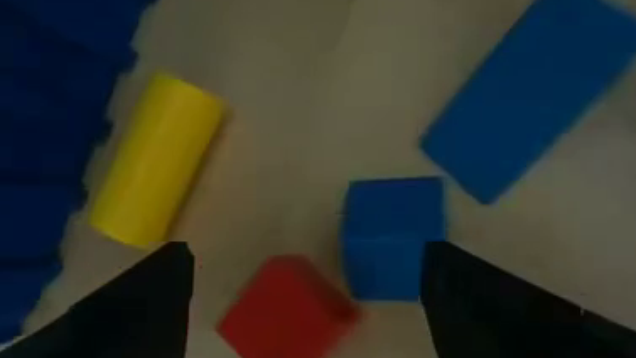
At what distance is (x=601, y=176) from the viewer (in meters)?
0.17

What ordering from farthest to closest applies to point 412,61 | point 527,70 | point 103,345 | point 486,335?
point 412,61 > point 527,70 > point 486,335 > point 103,345

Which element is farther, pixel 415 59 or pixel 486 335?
pixel 415 59

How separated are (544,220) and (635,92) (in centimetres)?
4.6

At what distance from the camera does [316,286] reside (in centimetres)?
17.0

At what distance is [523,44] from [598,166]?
43 millimetres

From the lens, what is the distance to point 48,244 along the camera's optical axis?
21.5 centimetres

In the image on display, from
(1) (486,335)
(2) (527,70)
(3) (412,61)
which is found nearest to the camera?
(1) (486,335)

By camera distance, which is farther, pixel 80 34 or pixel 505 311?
pixel 80 34

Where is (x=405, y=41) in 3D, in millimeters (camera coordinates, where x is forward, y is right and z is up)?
(193, 30, 48)

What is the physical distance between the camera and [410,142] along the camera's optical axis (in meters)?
0.19

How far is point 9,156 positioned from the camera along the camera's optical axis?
0.18 metres

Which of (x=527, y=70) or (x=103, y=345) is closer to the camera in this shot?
(x=103, y=345)

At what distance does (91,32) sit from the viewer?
0.630 ft

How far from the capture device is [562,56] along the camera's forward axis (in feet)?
0.53

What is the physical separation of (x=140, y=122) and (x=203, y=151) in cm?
2.6

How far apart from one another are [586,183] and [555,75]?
1.36 inches

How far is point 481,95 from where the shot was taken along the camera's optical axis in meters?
0.17

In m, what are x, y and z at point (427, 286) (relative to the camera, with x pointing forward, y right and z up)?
(0.108, 0.021, -0.021)

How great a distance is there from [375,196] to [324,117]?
0.04 metres

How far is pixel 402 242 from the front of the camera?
166 mm

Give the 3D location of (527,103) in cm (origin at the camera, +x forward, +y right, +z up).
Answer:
(16.6, 6.1, 2.2)
